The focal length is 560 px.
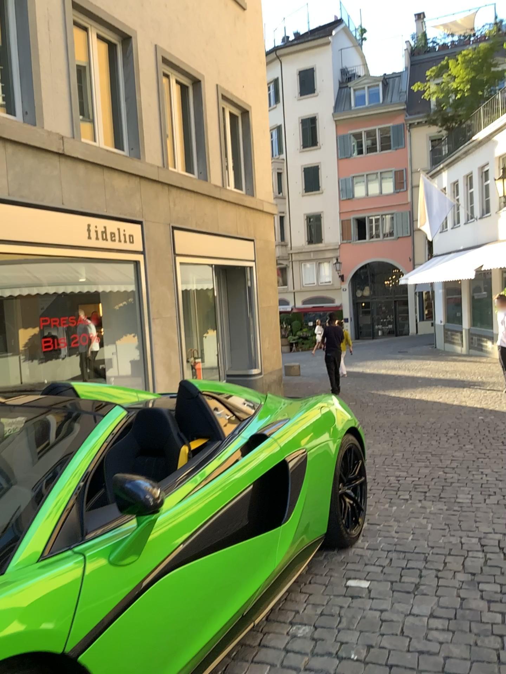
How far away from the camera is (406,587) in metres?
2.83

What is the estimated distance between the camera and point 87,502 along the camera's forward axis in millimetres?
1820

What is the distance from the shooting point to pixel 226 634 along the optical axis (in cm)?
223

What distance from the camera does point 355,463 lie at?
375 centimetres

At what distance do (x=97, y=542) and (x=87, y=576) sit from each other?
96mm

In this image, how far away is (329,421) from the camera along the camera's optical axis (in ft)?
10.7

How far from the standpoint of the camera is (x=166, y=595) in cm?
181

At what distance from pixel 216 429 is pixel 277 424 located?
15.1 inches

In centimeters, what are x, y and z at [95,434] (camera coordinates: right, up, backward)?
(-55, -37, -198)

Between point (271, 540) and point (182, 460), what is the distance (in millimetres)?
534

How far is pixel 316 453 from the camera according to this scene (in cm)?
296

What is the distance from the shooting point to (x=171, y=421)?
2.82 m

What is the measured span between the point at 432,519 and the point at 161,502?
2.49 metres

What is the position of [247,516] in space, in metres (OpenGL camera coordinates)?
(-0.02, -0.78, -2.35)

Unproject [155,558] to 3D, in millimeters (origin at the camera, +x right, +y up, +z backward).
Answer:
(-303, -719, -1764)

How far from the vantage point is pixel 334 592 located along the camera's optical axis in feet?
9.27
